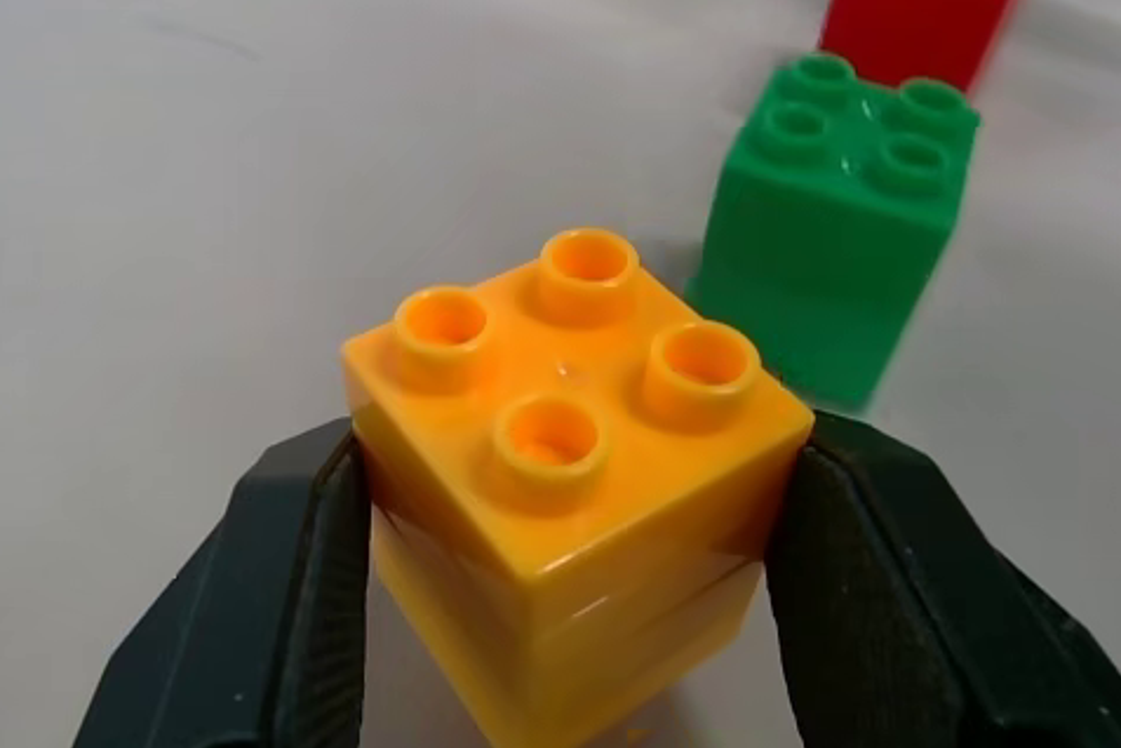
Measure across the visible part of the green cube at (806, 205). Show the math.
Actual span ≈ 3.1 cm
Endpoints: (726, 165), (934, 269)
Span in pixels = √((934 − 726)² + (269 − 165)²) = 233 px
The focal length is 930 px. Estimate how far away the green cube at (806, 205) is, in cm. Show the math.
Distance = focal length × actual span ÷ span in pixels = 930 × 3.1 ÷ 233 = 12.4 cm
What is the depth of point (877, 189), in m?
0.121
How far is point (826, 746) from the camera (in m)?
0.081
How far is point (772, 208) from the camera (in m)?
0.125
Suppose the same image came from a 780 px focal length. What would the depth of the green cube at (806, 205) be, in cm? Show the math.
Distance = focal length × actual span ÷ span in pixels = 780 × 3.1 ÷ 233 = 10.4 cm
